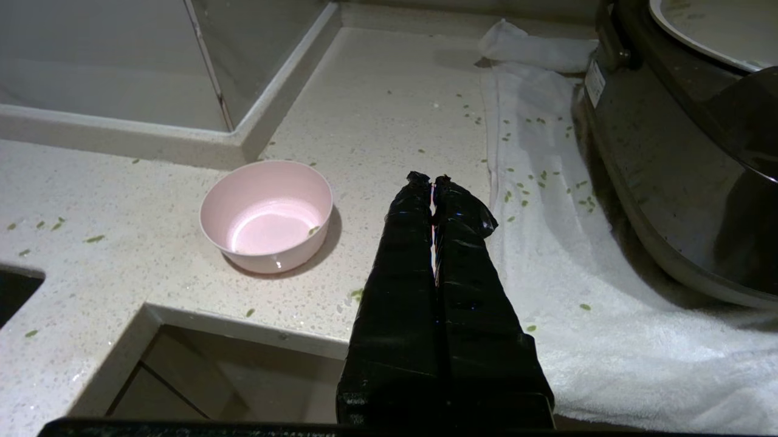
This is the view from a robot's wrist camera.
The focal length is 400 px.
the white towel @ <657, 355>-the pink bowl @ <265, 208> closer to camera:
The white towel.
